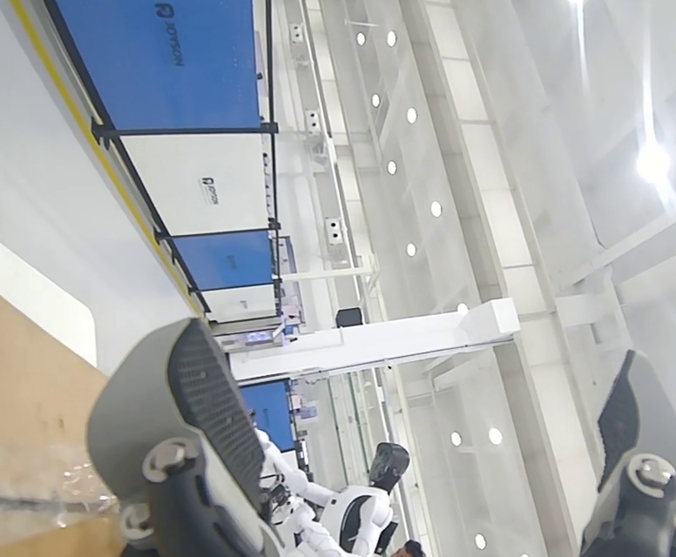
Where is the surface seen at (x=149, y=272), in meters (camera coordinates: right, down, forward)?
(-1.568, -0.037, 3.826)

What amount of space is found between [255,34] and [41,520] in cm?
268.3

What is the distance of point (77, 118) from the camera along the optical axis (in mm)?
2759

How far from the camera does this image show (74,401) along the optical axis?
31.7 cm

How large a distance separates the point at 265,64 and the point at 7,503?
2.824 metres

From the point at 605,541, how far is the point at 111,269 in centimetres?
332.4

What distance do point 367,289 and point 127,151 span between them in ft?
14.222

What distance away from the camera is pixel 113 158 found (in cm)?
325.2

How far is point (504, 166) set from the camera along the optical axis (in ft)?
17.564

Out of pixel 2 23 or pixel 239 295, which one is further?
pixel 239 295

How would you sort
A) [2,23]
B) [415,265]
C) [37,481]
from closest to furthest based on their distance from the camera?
[37,481], [2,23], [415,265]

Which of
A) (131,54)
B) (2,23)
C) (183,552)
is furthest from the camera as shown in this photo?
(131,54)

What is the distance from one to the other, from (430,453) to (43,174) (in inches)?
240.93

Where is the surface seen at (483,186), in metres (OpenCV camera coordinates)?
(1.860, -1.193, 5.279)

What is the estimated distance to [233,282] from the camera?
5096mm

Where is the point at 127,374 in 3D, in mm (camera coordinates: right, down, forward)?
(-44, 20, 94)

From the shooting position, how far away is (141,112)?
291.5 cm

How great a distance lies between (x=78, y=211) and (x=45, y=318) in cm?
226.7

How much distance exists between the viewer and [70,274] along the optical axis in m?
2.414

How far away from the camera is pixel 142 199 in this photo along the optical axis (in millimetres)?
3712

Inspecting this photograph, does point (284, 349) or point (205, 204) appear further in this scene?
point (284, 349)

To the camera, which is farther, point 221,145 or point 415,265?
point 415,265

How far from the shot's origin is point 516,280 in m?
4.970
